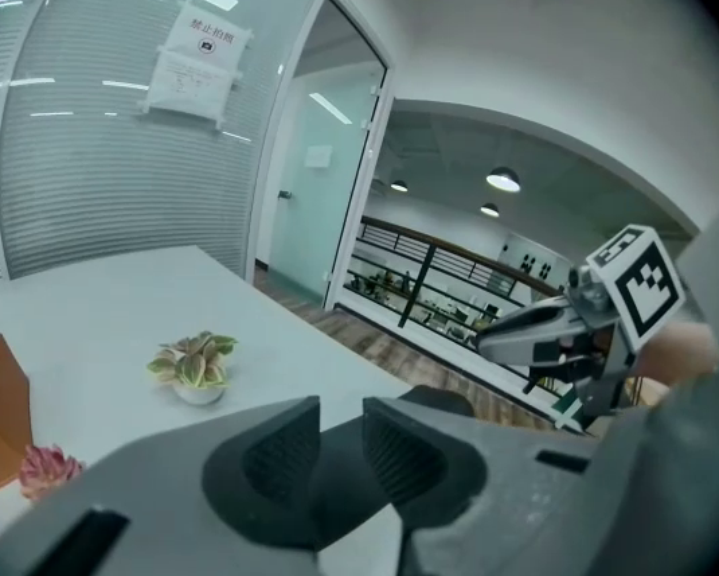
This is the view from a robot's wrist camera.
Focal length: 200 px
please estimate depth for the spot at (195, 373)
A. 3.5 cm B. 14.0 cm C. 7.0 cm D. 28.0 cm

B

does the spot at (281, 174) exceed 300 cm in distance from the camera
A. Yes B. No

B

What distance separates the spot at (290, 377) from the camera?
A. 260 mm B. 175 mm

A

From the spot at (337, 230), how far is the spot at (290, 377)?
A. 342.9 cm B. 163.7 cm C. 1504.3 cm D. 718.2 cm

B

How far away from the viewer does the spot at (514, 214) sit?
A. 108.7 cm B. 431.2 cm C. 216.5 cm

B

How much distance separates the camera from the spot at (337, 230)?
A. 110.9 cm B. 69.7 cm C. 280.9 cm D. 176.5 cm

D

